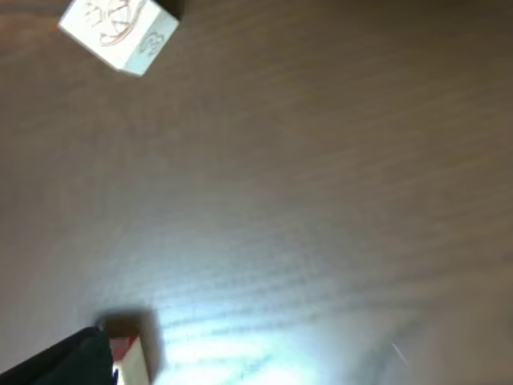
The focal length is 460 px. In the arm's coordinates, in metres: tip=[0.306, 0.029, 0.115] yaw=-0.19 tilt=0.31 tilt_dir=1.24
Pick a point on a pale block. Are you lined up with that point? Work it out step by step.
Pale block: pixel (114, 20)
Where the gripper would land: (304, 232)
Gap right in the picture ≈ -0.076 m
Gap up in the picture ≈ 0.091 m
Picture right, in the arm's axes = (cos(yaw), sin(yaw)) = (cos(-0.19), sin(-0.19)) = (0.982, -0.189)
Picture up, in the arm's axes = (-sin(yaw), cos(yaw)) = (0.189, 0.982)
Move = gap right × picture right + gap up × picture up = -0.076 × (0.982, -0.189) + 0.091 × (0.189, 0.982) = (-0.057, 0.104) m
Goal = tip + move = (0.306, 0.029) + (-0.057, 0.104) = (0.249, 0.133) m
Distance to move = √((-0.057)² + 0.104²) = 0.119 m
Lined up (within 0.02 m)? 0.119 ≥ 0.02, so no
